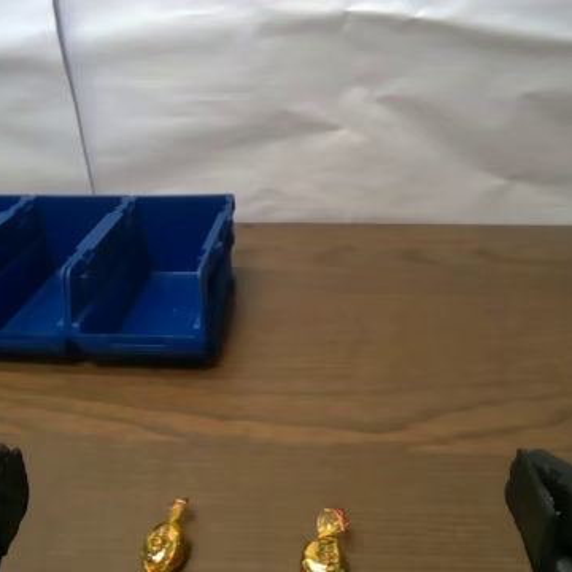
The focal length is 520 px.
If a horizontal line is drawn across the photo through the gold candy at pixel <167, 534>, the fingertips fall above it.
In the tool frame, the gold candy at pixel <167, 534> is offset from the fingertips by 5.5 centimeters left, 15.7 centimeters down and 9.7 centimeters forward.
